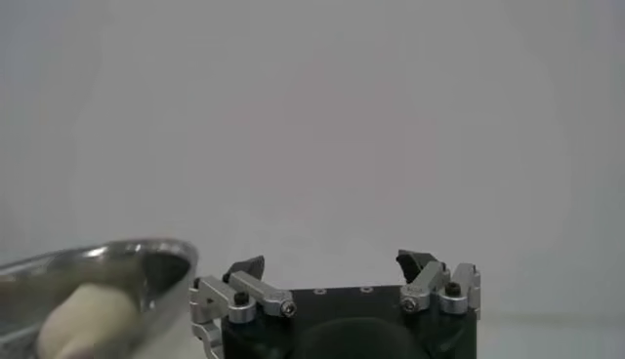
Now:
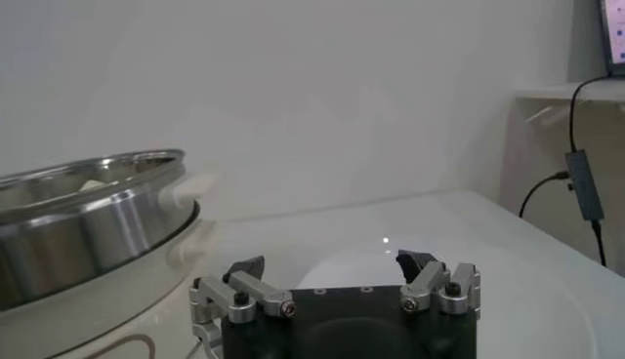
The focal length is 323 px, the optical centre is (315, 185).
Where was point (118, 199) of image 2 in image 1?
out of view
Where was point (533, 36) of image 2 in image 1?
out of view
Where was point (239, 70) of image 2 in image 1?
[320, 125]
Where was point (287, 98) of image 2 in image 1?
[384, 162]
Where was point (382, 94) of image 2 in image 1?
[536, 159]
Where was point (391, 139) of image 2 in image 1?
[549, 230]
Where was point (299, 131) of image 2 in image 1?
[398, 209]
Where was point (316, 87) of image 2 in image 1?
[428, 148]
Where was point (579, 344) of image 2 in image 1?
out of view
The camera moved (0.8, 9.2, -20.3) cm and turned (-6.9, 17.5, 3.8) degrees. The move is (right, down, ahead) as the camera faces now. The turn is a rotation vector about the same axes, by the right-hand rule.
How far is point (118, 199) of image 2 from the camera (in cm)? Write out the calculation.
In image 1: out of view, so can't triangulate
Depth by eye ≈ 28.6 cm
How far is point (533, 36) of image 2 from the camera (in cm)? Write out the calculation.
In image 1: out of view, so can't triangulate
Depth by eye ≈ 71.3 cm
